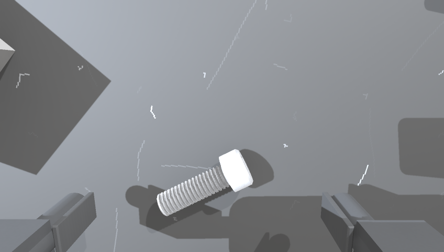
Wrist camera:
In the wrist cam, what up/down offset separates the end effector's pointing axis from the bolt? Up by 0.4 centimeters.
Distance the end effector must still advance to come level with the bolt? 1.2 centimeters.
